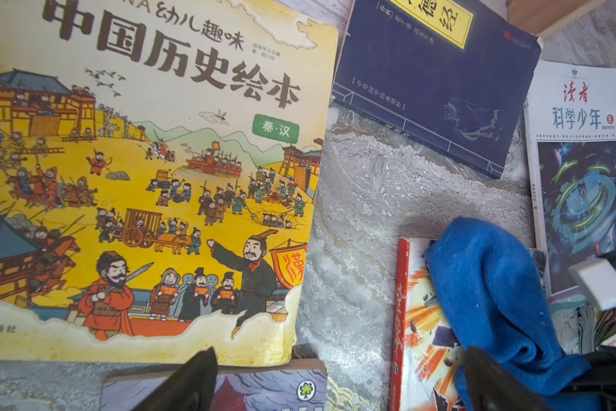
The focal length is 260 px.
Would a person facing the camera need to reach to their left to get the cover at (576, 107)?
Yes

Were the cloth at (484, 275) exchanged with an item placed at the very middle of the picture, in which direction, right or left, would the item be carried?
Right

From the point of view of a person staring straight into this camera, is the cloth at (484, 275) toward their left or right?
Left

Should the operator aim the camera further right or left to frame the book at (436, 65) in the middle?
Right

